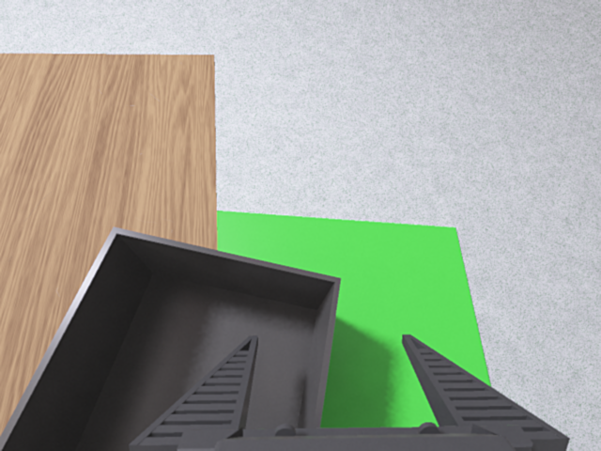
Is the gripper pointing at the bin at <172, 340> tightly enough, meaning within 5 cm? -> No
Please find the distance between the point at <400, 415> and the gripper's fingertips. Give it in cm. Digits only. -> 6.3
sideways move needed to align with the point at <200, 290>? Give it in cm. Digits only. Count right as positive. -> -6.6
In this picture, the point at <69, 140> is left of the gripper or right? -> left
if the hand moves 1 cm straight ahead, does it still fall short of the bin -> Yes
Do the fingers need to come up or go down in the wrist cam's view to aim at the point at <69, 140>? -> up
